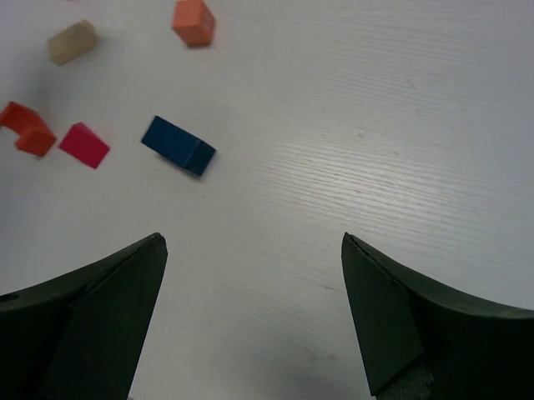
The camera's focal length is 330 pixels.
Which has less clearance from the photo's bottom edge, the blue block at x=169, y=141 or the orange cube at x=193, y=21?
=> the blue block
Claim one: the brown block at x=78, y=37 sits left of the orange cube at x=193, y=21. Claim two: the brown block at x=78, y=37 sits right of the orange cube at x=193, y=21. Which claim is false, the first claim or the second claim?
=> the second claim
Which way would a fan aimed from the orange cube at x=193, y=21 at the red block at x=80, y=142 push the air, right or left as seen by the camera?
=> left
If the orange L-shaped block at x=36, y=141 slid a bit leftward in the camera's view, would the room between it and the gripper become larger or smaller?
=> larger
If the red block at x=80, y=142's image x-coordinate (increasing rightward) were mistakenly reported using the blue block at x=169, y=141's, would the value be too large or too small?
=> too large
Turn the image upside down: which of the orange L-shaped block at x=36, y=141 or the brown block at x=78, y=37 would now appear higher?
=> the orange L-shaped block
